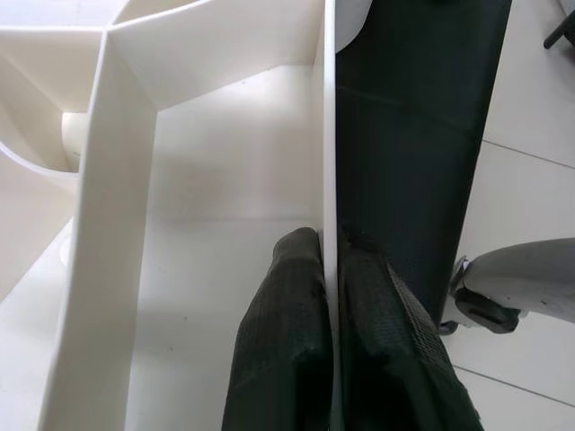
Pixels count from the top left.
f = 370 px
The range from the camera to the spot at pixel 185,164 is 15.1cm.
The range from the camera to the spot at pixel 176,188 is 14.8cm.
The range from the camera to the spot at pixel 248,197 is 14.1cm.
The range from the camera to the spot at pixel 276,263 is 8.0cm.
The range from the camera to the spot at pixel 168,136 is 15.8cm.
